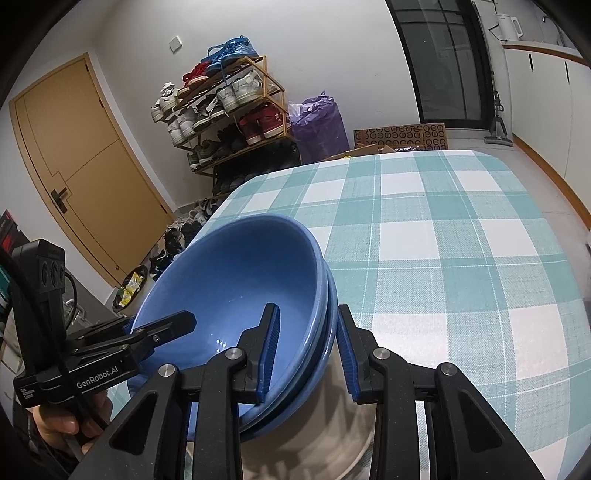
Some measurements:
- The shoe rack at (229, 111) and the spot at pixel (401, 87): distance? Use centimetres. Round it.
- About 84 centimetres.
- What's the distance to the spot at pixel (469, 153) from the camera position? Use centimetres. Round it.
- About 37 centimetres.
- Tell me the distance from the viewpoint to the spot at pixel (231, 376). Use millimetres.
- About 68 millimetres.
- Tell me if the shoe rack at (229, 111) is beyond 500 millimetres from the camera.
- Yes.
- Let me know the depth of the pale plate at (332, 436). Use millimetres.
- About 134 millimetres.
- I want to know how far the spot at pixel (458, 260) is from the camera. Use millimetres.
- About 225 millimetres.
